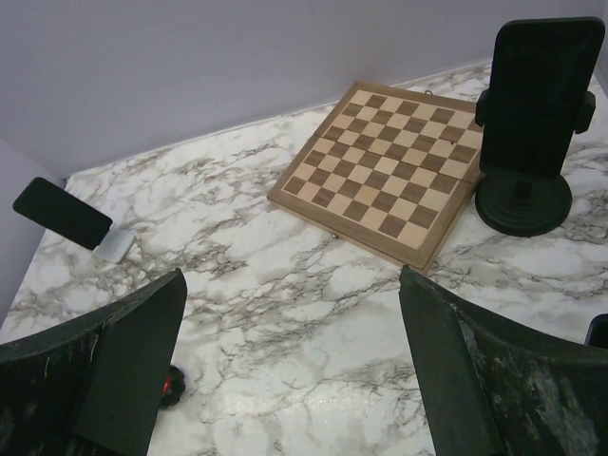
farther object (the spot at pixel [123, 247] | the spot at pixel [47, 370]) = spot at pixel [123, 247]
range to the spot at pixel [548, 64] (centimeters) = 29
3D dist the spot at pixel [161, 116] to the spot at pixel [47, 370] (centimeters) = 81
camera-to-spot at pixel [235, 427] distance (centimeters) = 48
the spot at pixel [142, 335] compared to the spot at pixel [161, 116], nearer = spot at pixel [142, 335]
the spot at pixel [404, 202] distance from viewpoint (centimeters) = 53
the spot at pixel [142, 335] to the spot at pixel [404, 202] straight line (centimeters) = 46
